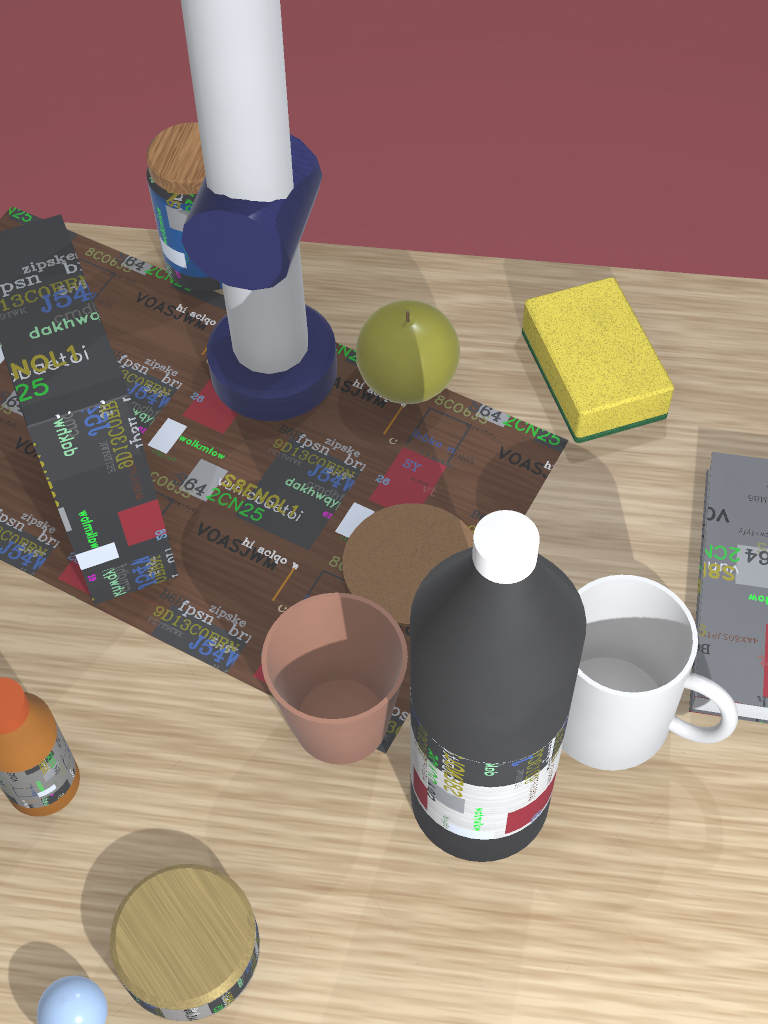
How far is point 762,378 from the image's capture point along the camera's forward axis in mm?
1099

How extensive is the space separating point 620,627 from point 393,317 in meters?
0.281

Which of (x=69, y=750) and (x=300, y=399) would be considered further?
(x=300, y=399)

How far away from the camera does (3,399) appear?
3.608 ft

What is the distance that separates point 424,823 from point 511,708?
0.210m

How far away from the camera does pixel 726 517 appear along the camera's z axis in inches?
39.59

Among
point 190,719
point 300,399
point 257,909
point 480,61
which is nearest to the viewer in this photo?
point 257,909

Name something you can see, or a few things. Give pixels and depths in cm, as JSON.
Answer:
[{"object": "cup", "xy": [336, 673], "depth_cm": 96.0}, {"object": "sponge", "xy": [596, 360], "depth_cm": 106.3}]

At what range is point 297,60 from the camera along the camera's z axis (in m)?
2.233

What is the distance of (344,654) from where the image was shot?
3.095 feet

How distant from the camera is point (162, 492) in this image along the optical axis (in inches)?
41.42

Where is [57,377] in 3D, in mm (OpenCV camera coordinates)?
(-189, -78, 846)

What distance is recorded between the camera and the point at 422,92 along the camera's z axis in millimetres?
2190

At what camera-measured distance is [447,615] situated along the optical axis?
699 millimetres

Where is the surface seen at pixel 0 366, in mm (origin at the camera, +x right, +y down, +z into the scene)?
(-293, -111, 1117)

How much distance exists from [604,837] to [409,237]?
1271mm

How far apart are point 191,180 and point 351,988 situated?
566 mm

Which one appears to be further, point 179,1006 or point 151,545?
point 151,545
